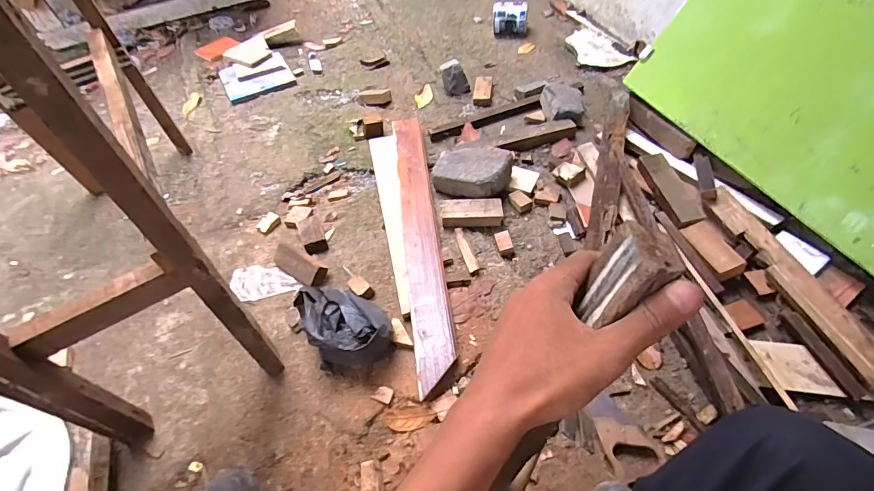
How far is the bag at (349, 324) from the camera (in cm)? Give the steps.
Endpoints: (300, 328), (392, 328)
Actual size: about 19.7 cm
Size in the image = 392 - 300 = 92 px
Focal length: about 440 px
Depth = focal length * actual size / size in the image = 440 * 19.7 / 92 = 94.2 cm
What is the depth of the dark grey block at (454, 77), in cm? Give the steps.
Endpoints: (448, 61), (460, 95)
Actual size: about 12.6 cm
Size in the image = sqrt((460 - 448)^2 + (95 - 61)^2) = 36 px
Depth = focal length * actual size / size in the image = 440 * 12.6 / 36 = 154.0 cm
